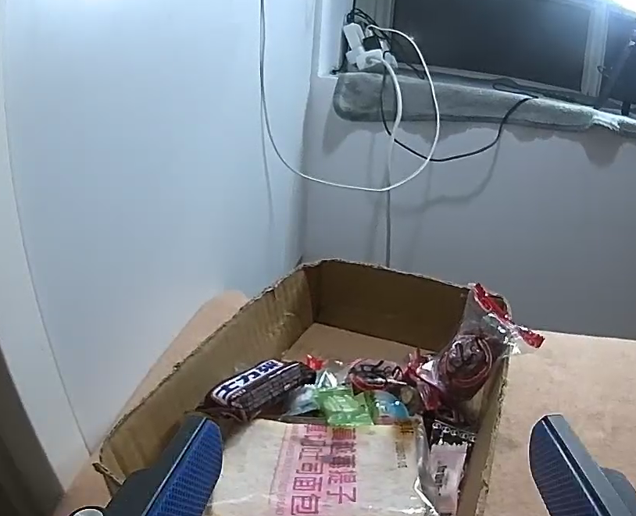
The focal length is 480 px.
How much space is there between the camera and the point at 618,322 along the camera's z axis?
782 millimetres

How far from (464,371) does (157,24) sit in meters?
0.314

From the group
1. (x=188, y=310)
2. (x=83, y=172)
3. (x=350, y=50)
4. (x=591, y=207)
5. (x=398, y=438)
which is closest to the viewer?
(x=398, y=438)

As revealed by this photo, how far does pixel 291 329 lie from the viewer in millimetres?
374

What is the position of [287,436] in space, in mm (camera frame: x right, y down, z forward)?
(-17, 93, 240)

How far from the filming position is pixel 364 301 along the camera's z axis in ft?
1.288

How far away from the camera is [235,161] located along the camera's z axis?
50.5 cm

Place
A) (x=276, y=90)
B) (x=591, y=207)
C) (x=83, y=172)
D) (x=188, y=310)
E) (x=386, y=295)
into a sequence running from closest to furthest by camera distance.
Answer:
1. (x=83, y=172)
2. (x=386, y=295)
3. (x=188, y=310)
4. (x=276, y=90)
5. (x=591, y=207)

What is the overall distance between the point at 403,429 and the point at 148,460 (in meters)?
0.138

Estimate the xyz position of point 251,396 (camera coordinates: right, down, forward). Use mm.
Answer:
(-37, 74, 251)

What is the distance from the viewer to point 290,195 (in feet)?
2.401

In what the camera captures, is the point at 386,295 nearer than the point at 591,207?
Yes

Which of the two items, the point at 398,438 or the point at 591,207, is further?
the point at 591,207

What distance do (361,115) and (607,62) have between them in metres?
1.048

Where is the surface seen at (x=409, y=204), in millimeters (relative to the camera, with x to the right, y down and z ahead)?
(154, -91, 801)

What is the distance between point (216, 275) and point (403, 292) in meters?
0.208

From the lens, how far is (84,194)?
10.46 inches

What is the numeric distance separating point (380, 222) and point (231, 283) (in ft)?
1.188

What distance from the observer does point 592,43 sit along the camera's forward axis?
4.044 feet

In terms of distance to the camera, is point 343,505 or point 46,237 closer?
point 343,505

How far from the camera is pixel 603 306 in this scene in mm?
778

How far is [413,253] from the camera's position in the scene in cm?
83.1

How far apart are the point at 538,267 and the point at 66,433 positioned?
76.8 centimetres
